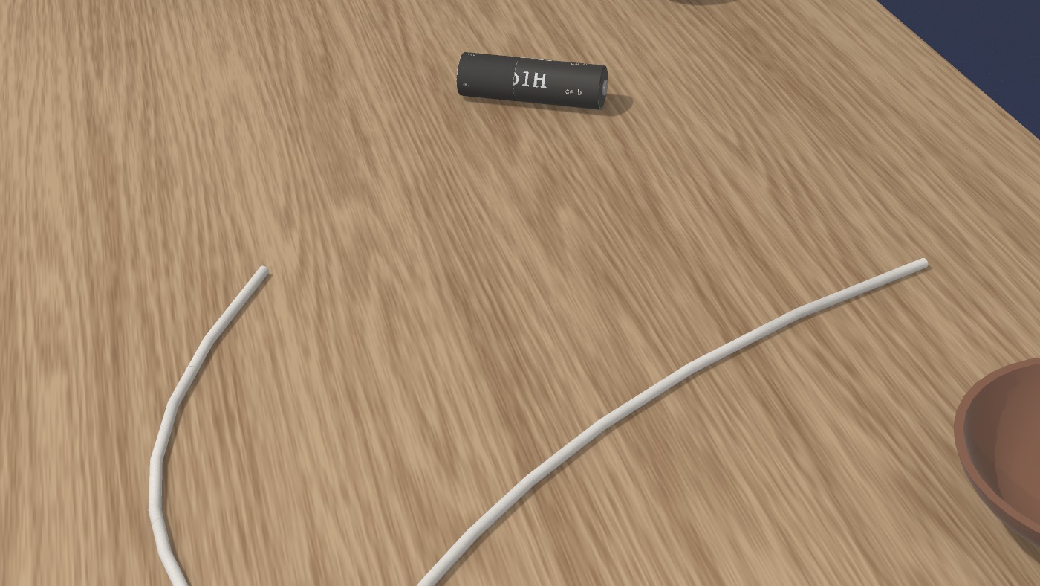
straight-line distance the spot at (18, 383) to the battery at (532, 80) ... 276mm
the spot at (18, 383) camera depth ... 519mm
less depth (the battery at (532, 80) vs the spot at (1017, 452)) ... The spot at (1017, 452)
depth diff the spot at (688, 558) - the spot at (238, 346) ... -93mm
